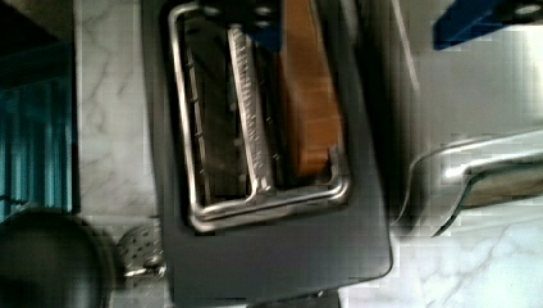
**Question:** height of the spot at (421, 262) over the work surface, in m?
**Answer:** 0.000 m

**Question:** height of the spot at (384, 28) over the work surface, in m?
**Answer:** 0.190 m

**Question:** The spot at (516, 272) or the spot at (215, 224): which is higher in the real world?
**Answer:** the spot at (215, 224)

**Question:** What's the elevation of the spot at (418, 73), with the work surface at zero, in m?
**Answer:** 0.208 m

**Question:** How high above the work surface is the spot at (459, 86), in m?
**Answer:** 0.211 m

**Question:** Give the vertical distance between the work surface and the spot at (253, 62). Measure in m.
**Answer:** 0.183 m

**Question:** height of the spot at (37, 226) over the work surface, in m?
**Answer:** 0.193 m

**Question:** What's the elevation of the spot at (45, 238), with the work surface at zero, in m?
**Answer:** 0.195 m

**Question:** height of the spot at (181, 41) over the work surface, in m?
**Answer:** 0.175 m

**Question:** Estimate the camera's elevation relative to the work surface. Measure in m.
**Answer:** 0.409 m

